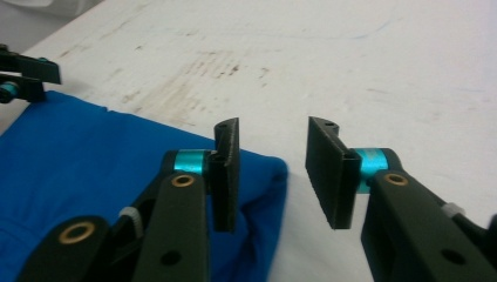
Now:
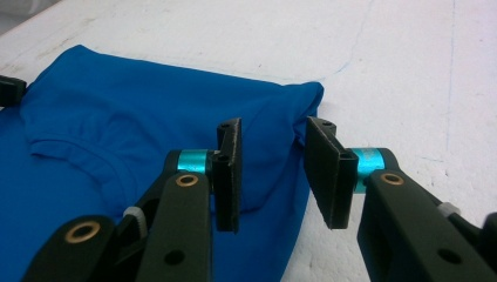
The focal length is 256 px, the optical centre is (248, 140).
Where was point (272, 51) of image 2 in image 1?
[315, 17]
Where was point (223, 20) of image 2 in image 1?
out of view
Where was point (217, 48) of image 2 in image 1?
[263, 19]
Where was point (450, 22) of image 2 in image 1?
out of view
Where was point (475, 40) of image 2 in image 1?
out of view
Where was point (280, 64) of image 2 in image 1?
[323, 27]
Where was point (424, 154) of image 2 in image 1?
[464, 88]
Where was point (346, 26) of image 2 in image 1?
out of view
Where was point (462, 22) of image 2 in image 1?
out of view
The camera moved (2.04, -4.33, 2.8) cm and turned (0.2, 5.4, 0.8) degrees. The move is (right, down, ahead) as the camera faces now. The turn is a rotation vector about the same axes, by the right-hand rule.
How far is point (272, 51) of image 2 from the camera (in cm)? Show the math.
Match in image 1: (315, 17)
Lens distortion: small
Without the rotation = (315, 17) rotated by (-0.2, -5.4, -0.8) degrees = (288, 20)
Disparity in y = 20 - 51 = -31 px
Pixels from centre = 20 - 140 = -120 px
Depth = (focal length × move down - pixels from centre × move ahead) / disparity = (256 × (-4.33) - (-120) × 2.8) / (-31) = (-1108.48 - (-336)) / (-31) = -772.48 / (-31) = 24.9 cm
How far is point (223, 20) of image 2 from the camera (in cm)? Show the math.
Match in image 1: out of view, so can't triangulate
Depth by eye ≈ 31.2 cm
